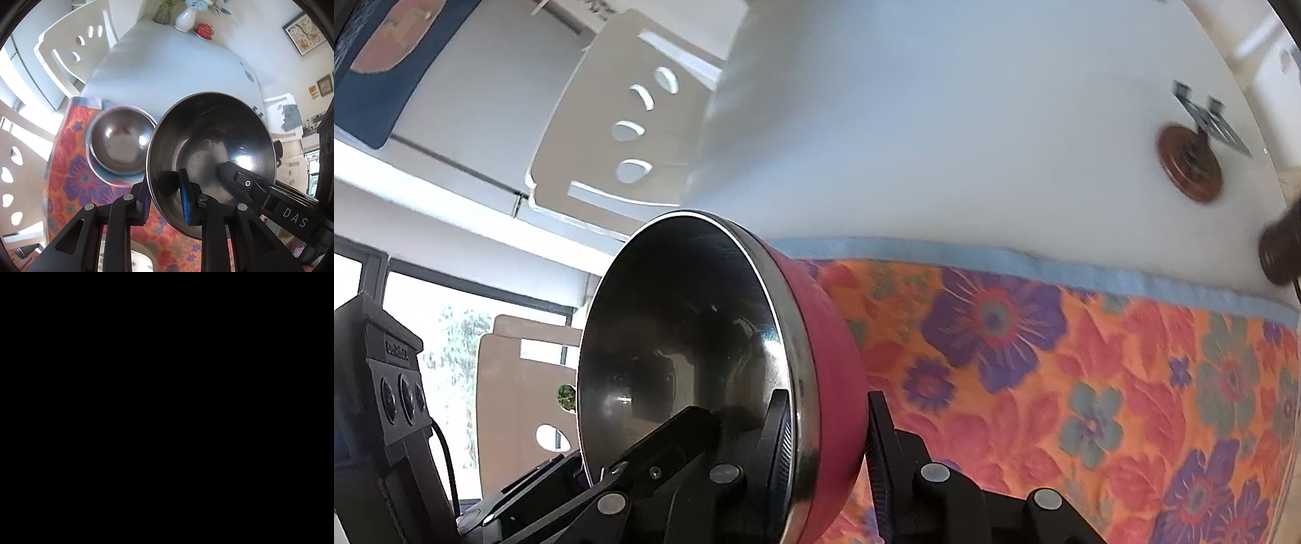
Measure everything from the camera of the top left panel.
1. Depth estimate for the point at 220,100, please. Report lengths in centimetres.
The depth is 11.3 cm.
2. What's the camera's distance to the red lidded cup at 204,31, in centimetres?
46.7 cm, roughly.
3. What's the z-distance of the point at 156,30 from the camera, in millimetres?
It's 437 mm away.
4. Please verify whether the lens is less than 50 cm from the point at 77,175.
Yep.
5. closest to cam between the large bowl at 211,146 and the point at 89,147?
The large bowl at 211,146 is in front.
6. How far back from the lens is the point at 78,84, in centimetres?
Depth: 33.2 cm.
